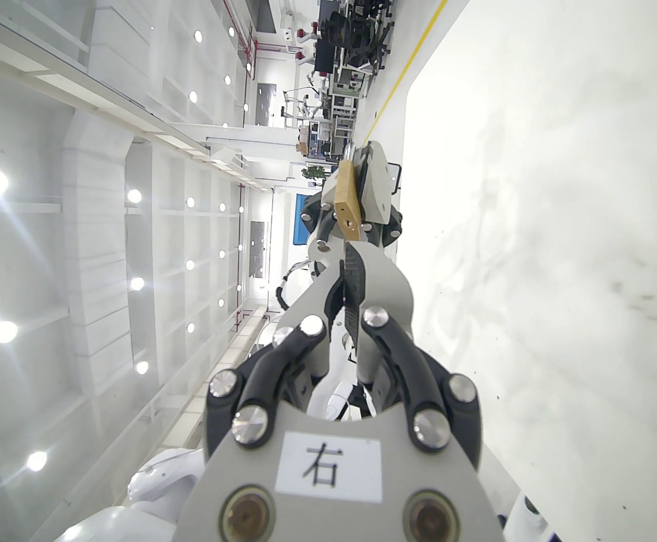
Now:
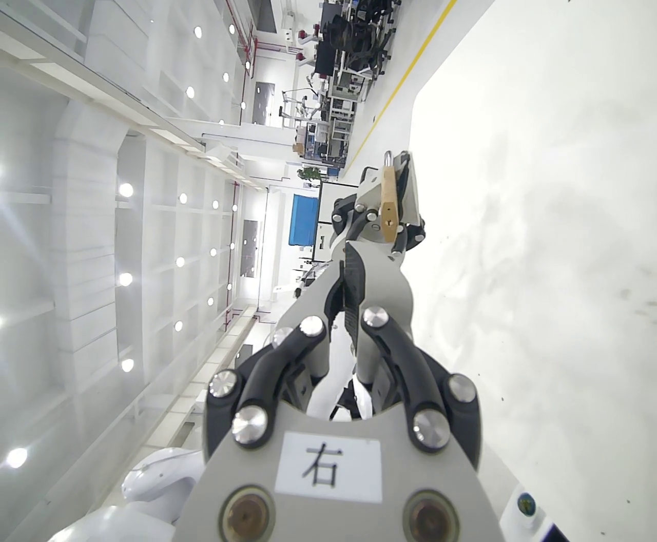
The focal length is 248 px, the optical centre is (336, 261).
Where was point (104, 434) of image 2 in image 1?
[122, 435]
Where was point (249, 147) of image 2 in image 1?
[253, 148]
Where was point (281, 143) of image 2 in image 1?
[284, 144]
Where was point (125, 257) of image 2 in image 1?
[136, 262]
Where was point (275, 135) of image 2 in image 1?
[278, 136]
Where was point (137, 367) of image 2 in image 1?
[151, 369]
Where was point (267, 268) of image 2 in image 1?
[275, 268]
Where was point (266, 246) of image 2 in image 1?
[273, 247]
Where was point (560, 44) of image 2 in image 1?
[549, 21]
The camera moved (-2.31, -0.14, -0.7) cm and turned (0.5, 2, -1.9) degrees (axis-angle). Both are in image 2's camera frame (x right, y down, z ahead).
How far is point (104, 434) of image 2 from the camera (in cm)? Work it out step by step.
Same point in image 1: (122, 435)
Lens distortion: too large to triangulate
Depth by eye: about 296.0 cm
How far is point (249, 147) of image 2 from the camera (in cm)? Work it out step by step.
Same point in image 1: (253, 148)
Lens distortion: small
Corrected for the turn = (253, 148) rotated by (-0.5, -2, 1.9) degrees = (247, 146)
Shift in x = 247 - 249 = -2 px, too small to triangulate
Depth by eye: about 466.2 cm
